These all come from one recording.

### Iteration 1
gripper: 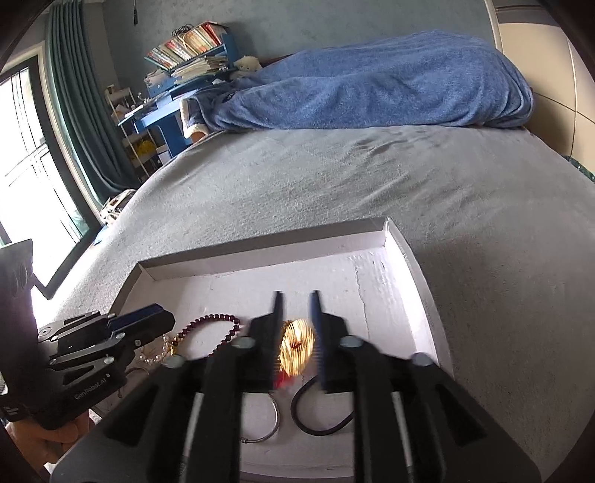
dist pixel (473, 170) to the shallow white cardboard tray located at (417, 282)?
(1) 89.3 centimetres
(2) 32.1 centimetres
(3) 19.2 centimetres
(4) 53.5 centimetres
2
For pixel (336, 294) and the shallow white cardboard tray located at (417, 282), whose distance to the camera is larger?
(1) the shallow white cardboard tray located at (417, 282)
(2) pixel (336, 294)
2

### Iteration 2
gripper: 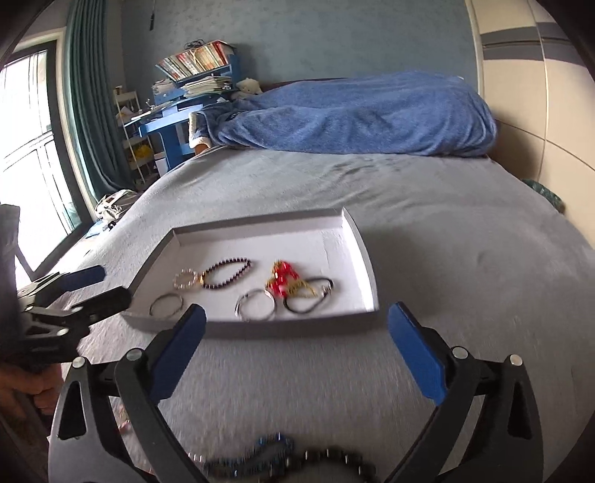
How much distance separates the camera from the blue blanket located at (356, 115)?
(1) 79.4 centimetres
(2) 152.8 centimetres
1
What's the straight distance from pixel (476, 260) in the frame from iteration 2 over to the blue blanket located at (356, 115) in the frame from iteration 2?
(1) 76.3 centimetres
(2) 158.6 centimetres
1

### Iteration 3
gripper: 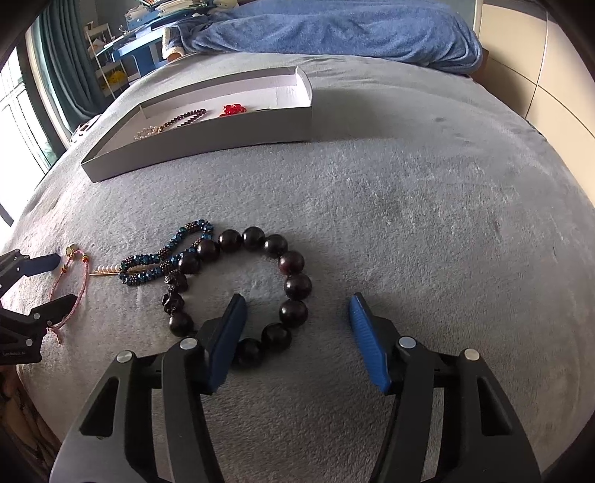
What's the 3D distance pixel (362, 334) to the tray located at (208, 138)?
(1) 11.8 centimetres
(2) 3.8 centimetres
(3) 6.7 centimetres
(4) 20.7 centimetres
4
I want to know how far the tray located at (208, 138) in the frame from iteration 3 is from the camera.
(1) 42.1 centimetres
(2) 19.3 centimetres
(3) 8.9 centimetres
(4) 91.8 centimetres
2
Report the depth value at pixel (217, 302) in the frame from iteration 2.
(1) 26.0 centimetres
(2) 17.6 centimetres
1

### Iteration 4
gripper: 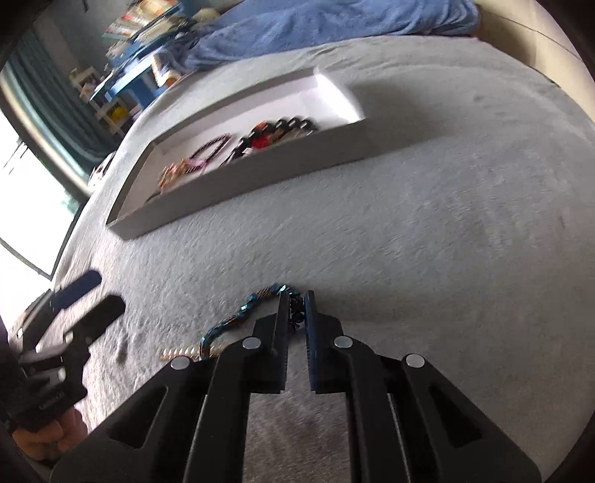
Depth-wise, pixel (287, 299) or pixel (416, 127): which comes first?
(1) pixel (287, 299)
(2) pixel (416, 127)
1
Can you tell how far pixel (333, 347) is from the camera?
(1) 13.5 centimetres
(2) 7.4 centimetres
2
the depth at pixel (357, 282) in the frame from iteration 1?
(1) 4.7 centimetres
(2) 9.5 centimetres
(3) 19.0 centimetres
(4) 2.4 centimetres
3

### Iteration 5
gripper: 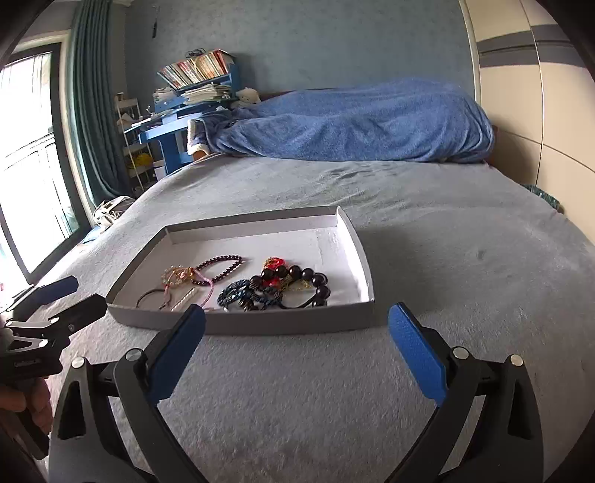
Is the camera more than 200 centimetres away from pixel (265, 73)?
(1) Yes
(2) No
2
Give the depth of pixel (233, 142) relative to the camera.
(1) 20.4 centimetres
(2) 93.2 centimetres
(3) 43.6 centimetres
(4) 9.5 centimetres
2
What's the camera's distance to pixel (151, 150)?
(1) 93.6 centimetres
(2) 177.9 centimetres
2

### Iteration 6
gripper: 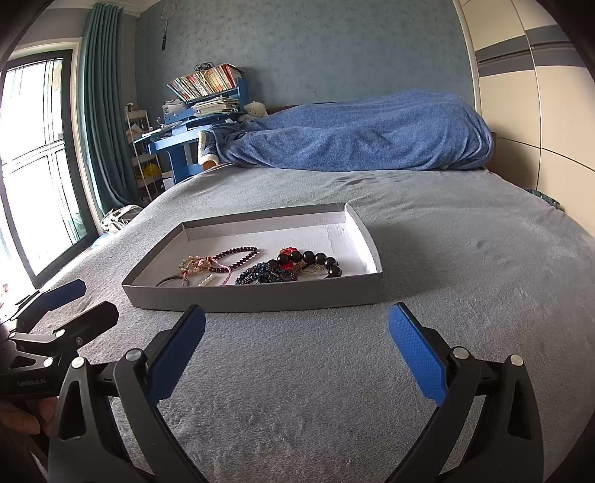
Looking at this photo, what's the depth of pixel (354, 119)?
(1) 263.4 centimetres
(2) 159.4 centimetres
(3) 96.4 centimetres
3
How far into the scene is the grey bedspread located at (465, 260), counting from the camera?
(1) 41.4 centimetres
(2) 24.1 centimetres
2
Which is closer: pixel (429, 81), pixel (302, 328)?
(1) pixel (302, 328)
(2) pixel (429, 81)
1
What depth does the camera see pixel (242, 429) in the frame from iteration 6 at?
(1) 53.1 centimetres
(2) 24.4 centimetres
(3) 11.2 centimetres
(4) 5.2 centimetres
3
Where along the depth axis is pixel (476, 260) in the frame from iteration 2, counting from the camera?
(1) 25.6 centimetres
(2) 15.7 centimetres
1
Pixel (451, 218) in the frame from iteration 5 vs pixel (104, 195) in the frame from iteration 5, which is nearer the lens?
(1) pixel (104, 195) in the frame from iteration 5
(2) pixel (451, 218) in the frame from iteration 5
2
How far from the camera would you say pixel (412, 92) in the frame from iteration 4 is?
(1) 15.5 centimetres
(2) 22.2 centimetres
2
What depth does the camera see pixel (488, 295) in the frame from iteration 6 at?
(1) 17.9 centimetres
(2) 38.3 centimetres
1
